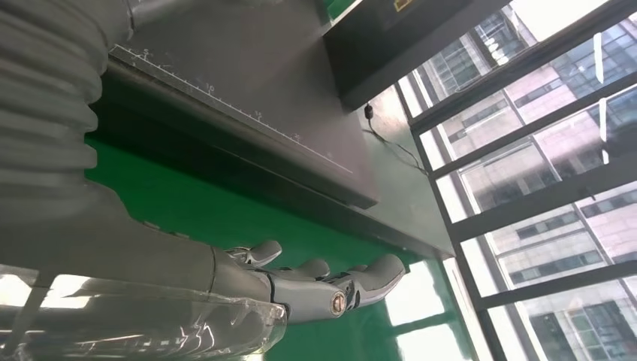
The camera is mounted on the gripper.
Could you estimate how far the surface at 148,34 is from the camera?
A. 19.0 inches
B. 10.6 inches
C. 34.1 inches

B

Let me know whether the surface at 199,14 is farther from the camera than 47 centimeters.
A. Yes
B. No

B

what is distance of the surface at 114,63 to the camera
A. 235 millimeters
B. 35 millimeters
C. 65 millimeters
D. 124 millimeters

A

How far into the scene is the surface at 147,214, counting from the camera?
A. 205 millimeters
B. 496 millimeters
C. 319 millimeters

C

